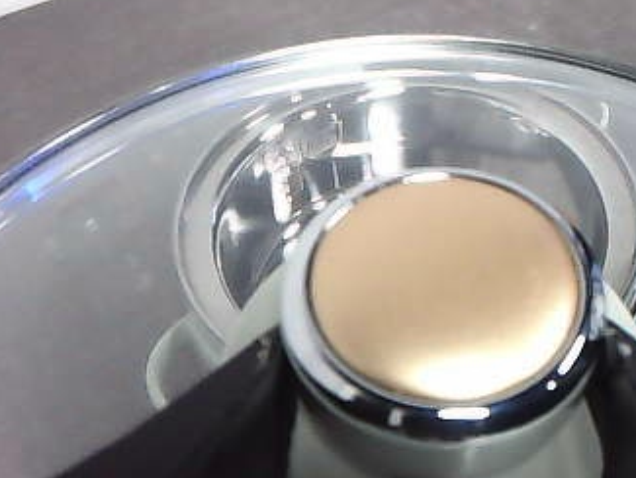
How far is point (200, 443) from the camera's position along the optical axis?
9.8cm

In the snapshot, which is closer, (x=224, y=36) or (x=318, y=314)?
(x=318, y=314)

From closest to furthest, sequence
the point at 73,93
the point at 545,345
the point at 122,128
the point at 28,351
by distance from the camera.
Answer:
1. the point at 545,345
2. the point at 122,128
3. the point at 28,351
4. the point at 73,93

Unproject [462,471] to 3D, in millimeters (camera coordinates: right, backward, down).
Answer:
(18, -111, 29)

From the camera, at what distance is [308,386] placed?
11.1 cm

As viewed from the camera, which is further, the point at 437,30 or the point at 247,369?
the point at 437,30

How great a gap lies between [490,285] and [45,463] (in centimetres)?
46.6

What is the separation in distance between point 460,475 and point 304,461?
0.075 feet

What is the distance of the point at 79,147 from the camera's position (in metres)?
0.219

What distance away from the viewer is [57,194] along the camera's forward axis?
21.9 cm

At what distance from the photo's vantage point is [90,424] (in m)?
0.543

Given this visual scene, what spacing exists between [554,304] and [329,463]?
0.119 ft

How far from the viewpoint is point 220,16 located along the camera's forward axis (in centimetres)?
78.5

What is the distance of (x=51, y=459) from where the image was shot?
0.533 m

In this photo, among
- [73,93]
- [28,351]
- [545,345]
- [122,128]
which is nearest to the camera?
[545,345]

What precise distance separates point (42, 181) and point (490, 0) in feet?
2.048

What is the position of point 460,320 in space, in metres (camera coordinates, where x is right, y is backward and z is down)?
(0.018, -0.111, 0.010)

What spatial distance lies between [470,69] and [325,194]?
0.162 ft

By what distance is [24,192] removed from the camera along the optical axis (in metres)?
0.214

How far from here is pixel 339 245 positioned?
121 millimetres

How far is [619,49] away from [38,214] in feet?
1.990

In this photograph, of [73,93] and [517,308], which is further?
[73,93]

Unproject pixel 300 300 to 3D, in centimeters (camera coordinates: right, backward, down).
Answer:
(-0.2, -11.6, 0.8)
